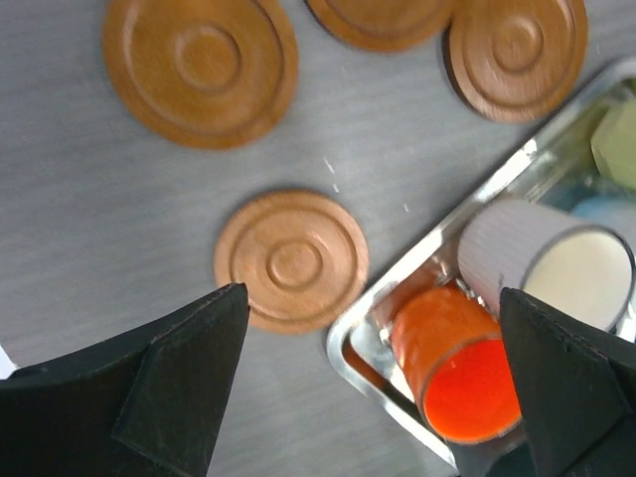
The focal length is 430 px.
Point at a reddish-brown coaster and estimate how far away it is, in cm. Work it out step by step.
Location: (199, 54)
Edge pixels: (108, 74), (297, 74)
Size in pixels = 297 − 108 = 189 px
Real size ≈ 10.8 cm
Distance = focal length × real size / size in pixels = 430 × 10.8 / 189 = 24.6 cm
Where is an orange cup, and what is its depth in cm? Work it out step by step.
Location: (445, 340)
Edge pixels: (425, 293), (490, 438)
Size in pixels = √((490 − 425)² + (438 − 293)²) = 159 px
Real size ≈ 11.4 cm
Distance = focal length × real size / size in pixels = 430 × 11.4 / 159 = 30.8 cm
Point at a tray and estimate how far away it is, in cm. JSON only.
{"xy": [548, 174], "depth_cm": 35.0}
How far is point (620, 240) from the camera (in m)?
0.267
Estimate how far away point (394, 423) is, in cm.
39.1
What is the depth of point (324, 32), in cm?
27.6
